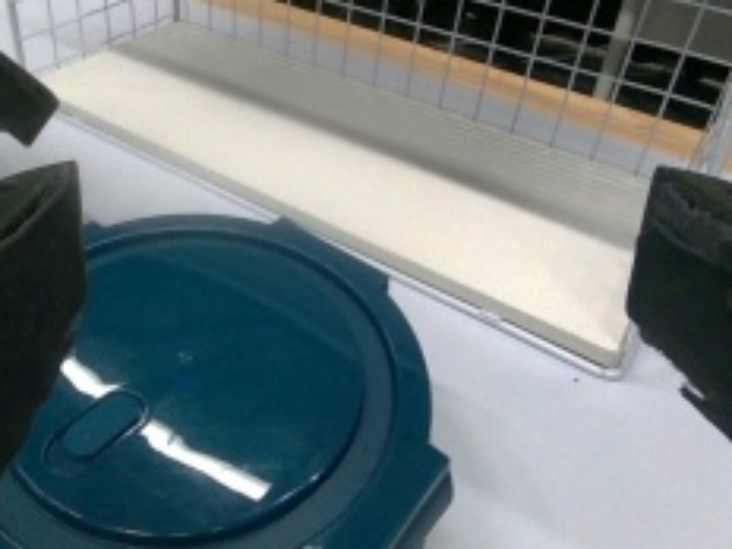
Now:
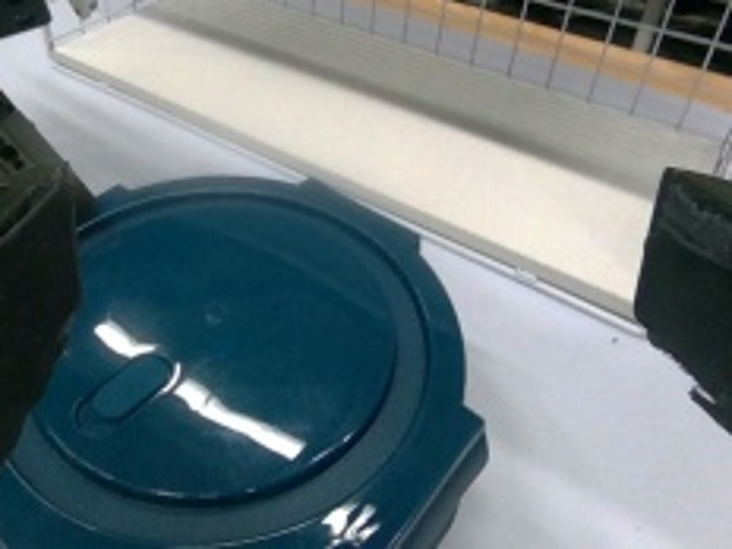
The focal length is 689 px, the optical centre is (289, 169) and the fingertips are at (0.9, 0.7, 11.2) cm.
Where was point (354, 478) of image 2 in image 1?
[321, 517]
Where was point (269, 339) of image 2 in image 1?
[240, 377]
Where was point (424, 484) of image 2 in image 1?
[390, 523]
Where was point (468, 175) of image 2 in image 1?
[436, 216]
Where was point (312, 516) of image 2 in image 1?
out of view
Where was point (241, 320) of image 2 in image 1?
[211, 358]
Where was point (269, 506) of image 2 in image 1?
[235, 545]
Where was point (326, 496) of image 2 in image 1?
[293, 536]
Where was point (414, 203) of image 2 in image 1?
[384, 244]
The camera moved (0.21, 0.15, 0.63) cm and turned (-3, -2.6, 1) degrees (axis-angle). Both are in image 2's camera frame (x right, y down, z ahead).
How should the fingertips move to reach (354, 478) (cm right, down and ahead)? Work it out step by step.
In image 1: (321, 517)
Lens distortion: small
Corrected for the turn = (321, 517) rotated by (3, 2.6, -1) degrees = (357, 473)
Parallax in y = 473 - 478 = -5 px, too small to triangulate
Depth ~ 16.8 cm
Right of the camera = (x - centre x) * depth / focal length = (354 - 289) * 16.8 / 689 = 1.6 cm
Down from the camera = (y - centre y) * depth / focal length = (478 - 169) * 16.8 / 689 = 7.5 cm
From the fingertips = (right, down, depth) - fingertips = (1.6, 7.5, 16.8) - (0.9, 0.7, 11.2) = (0.7, 6.8, 5.6) cm
If I closed now, would that point be between the fingertips? no
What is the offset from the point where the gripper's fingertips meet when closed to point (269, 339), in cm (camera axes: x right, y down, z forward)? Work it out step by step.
In image 1: (240, 377)
Lens distortion: small
Corrected for the turn = (240, 377) rotated by (3, 2.6, -1) degrees = (275, 338)
Parallax in x = 275 - 269 = 6 px, too small to triangulate
Depth ~ 19.8 cm
Right of the camera = (x - centre x) * depth / focal length = (269 - 289) * 19.8 / 689 = -0.6 cm
Down from the camera = (y - centre y) * depth / focal length = (339 - 169) * 19.8 / 689 = 4.9 cm
From the fingertips = (right, down, depth) - fingertips = (-0.6, 4.9, 19.8) - (0.9, 0.7, 11.2) = (-1.5, 4.2, 8.6) cm
If I closed now, would that point be between the fingertips? no
